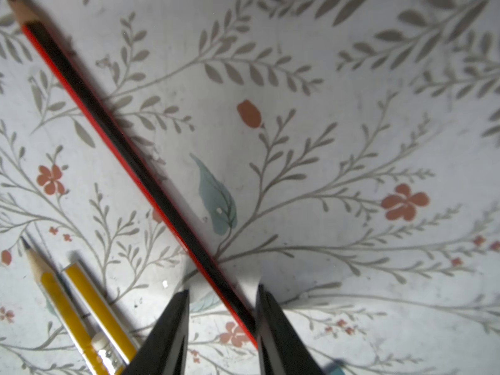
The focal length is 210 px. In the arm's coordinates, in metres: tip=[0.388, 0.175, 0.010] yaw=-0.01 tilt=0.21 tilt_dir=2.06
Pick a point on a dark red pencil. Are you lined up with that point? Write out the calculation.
Dark red pencil: pixel (117, 141)
Going straight down, the gripper lands at: (225, 300)
Offset right in the picture ~ -0.042 m
Offset up in the picture ~ 0.067 m
Picture right, in the arm's axes = (cos(yaw), sin(yaw)) = (cos(-0.01), sin(-0.01)) = (1.000, -0.010)
Picture up, in the arm's axes = (-sin(yaw), cos(yaw)) = (0.010, 1.000)
Move = offset right * picture right + offset up * picture up = -0.042 * (1.000, -0.010) + 0.067 * (0.010, 1.000) = (-0.041, 0.067) m
New position = tip + move = (0.388, 0.175) + (-0.041, 0.067) = (0.347, 0.242) m
Length of the move = sqrt((-0.041)**2 + 0.067**2) = 0.079 m
Lined up (within 0.02 m)? 0.079 >= 0.02, so no
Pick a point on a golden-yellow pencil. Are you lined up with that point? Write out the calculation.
Golden-yellow pencil: pixel (44, 276)
Going straight down, the gripper lands at: (225, 300)
Offset right in the picture ~ -0.084 m
Offset up in the picture ~ 0.008 m
Picture right, in the arm's axes = (cos(yaw), sin(yaw)) = (cos(-0.01), sin(-0.01)) = (1.000, -0.010)
Picture up, in the arm's axes = (-sin(yaw), cos(yaw)) = (0.010, 1.000)
Move = offset right * picture right + offset up * picture up = -0.084 * (1.000, -0.010) + 0.008 * (0.010, 1.000) = (-0.084, 0.009) m
New position = tip + move = (0.388, 0.175) + (-0.084, 0.009) = (0.304, 0.184) m
Length of the move = sqrt((-0.084)**2 + 0.009**2) = 0.084 m
Lined up (within 0.02 m)? 0.084 >= 0.02, so no
